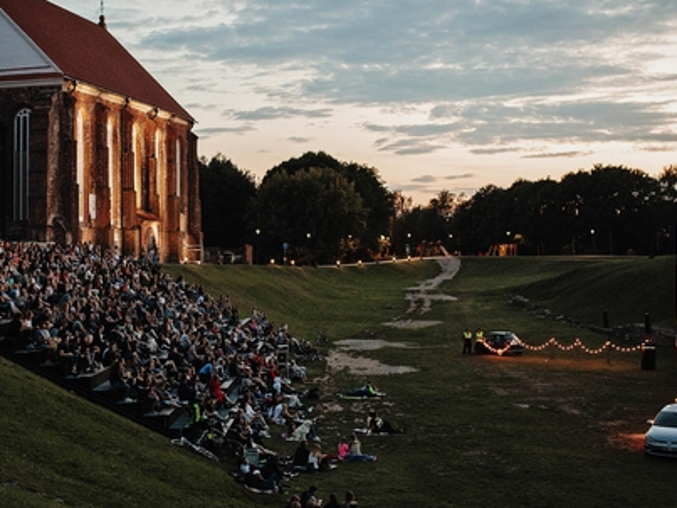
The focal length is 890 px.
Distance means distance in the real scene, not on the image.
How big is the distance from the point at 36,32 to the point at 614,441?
146 feet

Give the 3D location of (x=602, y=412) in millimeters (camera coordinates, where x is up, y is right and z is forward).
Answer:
(-4935, 8188, 28434)

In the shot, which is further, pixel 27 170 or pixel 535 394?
pixel 27 170

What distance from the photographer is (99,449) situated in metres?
17.8

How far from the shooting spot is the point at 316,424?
1057 inches

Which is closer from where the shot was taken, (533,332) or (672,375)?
(672,375)

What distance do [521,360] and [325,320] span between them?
2193 centimetres

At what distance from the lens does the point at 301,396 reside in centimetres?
3097

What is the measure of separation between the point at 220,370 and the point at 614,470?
12.6 meters

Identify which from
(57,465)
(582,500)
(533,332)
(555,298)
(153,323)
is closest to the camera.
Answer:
(57,465)

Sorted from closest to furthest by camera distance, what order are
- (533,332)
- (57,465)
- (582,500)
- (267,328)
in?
(57,465)
(582,500)
(267,328)
(533,332)

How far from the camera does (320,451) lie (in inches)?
872

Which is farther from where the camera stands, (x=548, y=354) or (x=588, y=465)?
(x=548, y=354)

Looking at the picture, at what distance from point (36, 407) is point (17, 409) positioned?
25.0 inches

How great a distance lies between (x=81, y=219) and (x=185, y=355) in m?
28.7

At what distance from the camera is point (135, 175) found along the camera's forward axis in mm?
64692

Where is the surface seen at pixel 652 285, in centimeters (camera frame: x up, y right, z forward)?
(-190, 1927, 5615)

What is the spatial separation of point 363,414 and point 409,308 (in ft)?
140

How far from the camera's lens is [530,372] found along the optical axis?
3680 cm

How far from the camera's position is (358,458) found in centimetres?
2260

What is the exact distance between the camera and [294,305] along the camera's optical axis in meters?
64.8

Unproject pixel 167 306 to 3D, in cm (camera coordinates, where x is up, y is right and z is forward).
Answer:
(-209, -675, 3497)

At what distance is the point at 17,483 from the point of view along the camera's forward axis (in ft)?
44.7
